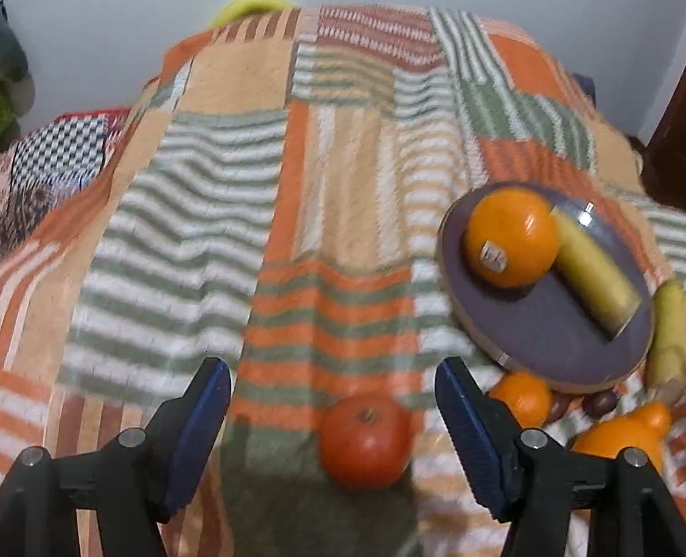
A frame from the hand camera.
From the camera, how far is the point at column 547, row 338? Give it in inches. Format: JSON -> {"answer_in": 8.8}
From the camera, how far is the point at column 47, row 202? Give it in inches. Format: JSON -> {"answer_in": 19.6}
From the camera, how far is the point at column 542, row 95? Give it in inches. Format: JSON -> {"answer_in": 16.5}
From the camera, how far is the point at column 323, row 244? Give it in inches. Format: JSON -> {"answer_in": 9.7}
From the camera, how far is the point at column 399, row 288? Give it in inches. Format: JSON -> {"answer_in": 9.4}
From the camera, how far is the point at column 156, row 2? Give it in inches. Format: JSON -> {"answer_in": 32.0}
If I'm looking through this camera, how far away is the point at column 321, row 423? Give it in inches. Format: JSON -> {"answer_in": 6.7}
